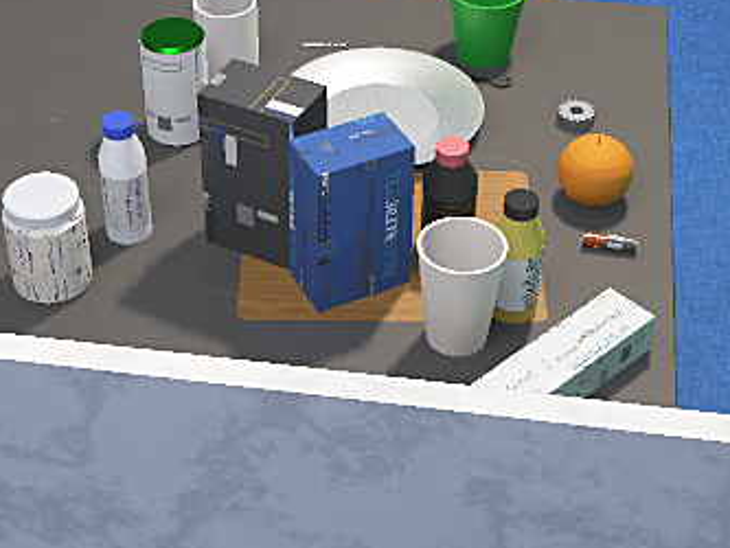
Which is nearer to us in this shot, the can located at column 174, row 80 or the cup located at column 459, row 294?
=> the cup
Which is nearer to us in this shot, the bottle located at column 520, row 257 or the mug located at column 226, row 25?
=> the bottle
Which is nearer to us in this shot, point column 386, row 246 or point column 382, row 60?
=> point column 386, row 246
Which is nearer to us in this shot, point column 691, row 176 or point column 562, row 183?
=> point column 562, row 183
